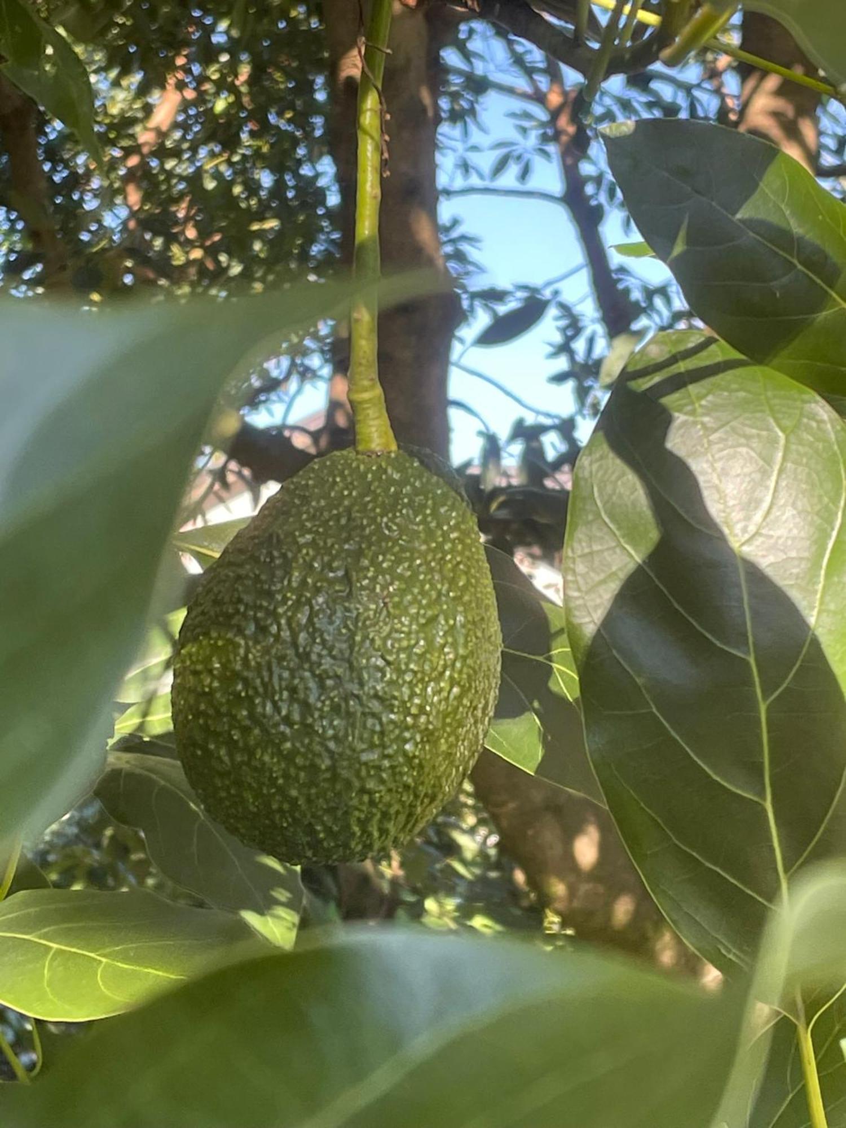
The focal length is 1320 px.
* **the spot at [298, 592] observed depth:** 318 mm.
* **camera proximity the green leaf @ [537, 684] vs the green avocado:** The green avocado.
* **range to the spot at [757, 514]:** 304 mm.
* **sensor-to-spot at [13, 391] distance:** 210 mm.
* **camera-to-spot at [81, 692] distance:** 213 mm.
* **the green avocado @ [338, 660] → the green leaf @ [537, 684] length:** 96 mm.
